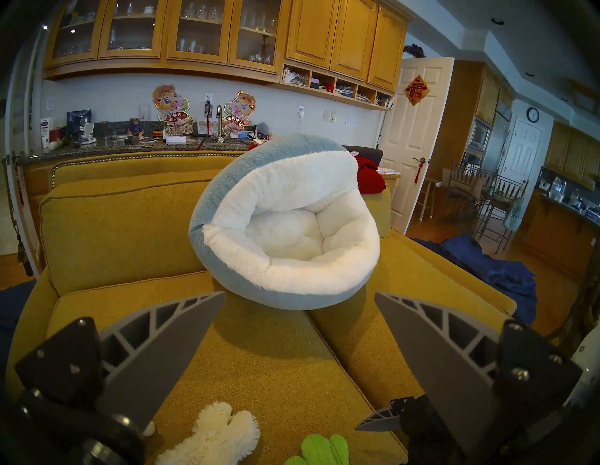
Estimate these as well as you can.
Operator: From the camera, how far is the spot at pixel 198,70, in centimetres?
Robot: Approx. 139.9 centimetres
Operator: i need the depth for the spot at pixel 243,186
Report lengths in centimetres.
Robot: Approx. 38.2 centimetres
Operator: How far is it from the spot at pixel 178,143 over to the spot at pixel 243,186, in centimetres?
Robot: Approx. 126.4 centimetres
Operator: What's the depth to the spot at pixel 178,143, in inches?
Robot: Approx. 53.0 inches
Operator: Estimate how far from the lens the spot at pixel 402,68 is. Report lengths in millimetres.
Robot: Approx. 2369 millimetres
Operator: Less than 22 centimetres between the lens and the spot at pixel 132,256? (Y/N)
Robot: N
